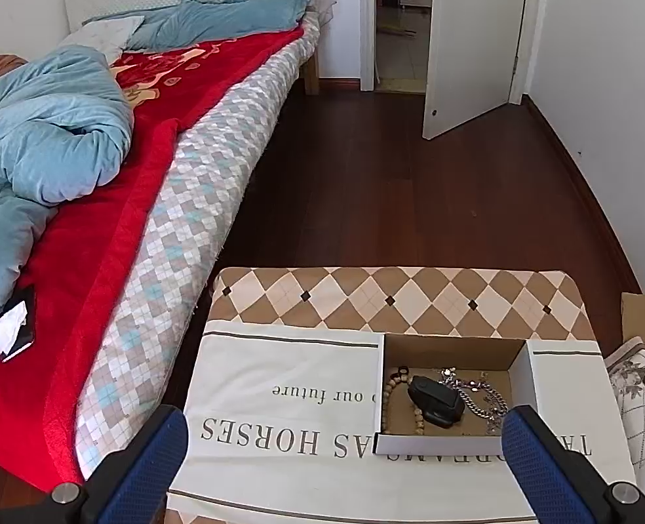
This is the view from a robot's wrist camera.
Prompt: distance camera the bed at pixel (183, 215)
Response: approximately 71.2cm

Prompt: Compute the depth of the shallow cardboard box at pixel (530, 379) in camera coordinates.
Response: approximately 39.7cm

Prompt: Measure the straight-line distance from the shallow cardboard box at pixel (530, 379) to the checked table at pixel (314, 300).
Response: approximately 31.4cm

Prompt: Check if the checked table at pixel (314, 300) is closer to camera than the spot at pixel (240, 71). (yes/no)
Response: yes

